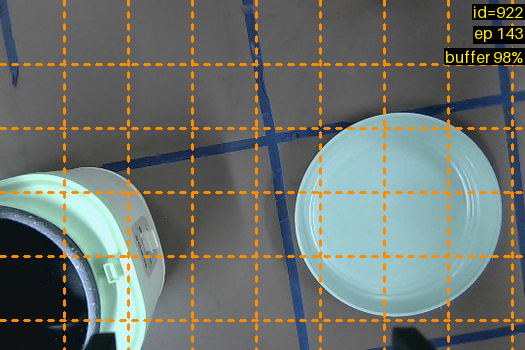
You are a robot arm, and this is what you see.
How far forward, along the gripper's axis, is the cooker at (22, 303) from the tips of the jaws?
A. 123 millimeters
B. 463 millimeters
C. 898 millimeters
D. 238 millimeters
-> D
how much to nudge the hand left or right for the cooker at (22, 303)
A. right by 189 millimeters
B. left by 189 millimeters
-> B
